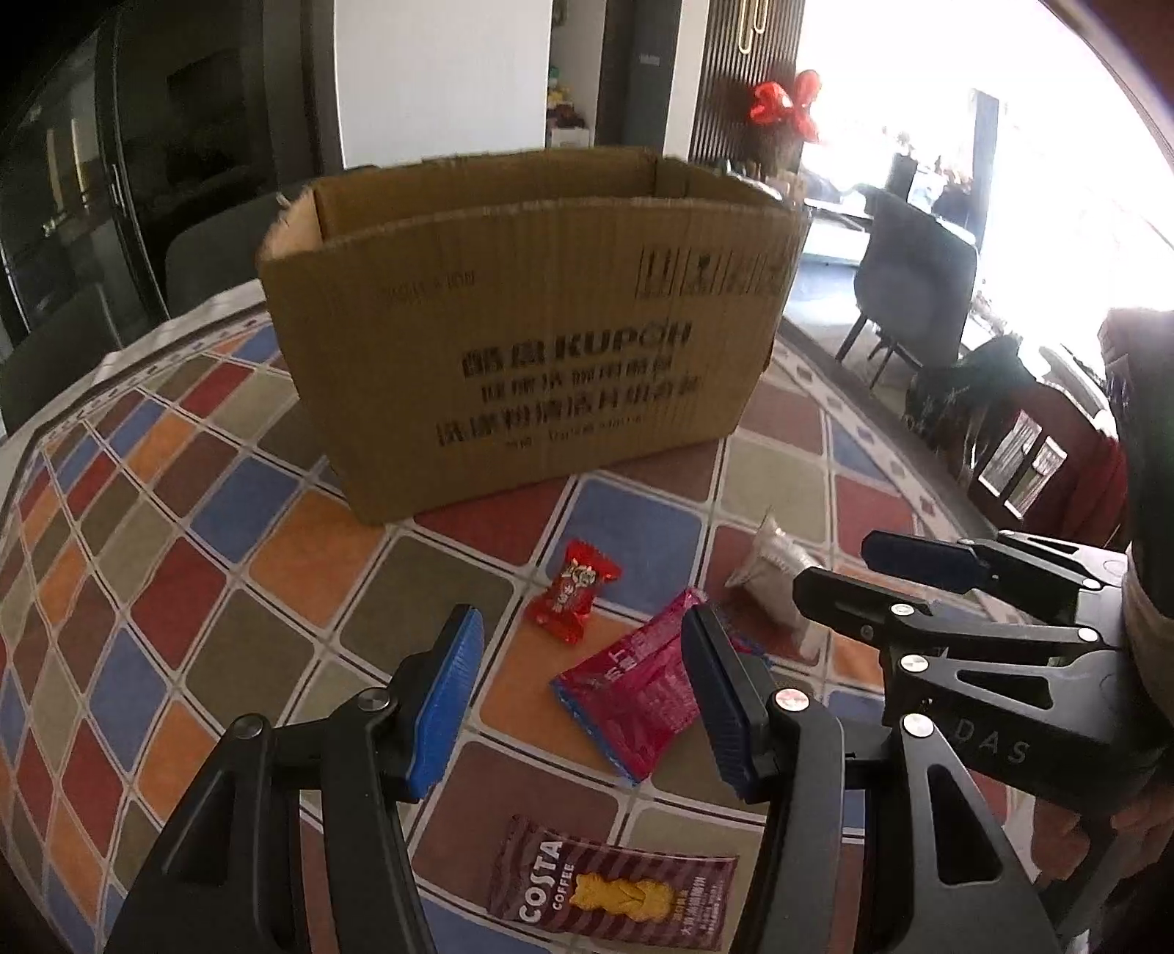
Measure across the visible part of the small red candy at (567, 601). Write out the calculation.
Actual span ~ 4.4 cm
Edge pixels: (548, 633), (599, 550)
Span in pixels = sqrt((599 - 548)**2 + (633 - 550)**2) = 97 px
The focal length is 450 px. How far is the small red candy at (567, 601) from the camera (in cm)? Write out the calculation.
Distance from the camera = focal length * actual span / span in pixels = 450 * 4.4 / 97 = 20.4 cm
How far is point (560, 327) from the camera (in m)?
0.166
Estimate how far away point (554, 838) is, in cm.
13.5
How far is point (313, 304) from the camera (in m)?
0.119
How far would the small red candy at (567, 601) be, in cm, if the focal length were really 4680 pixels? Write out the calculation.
Distance from the camera = focal length * actual span / span in pixels = 4680 * 4.4 / 97 = 212.3 cm
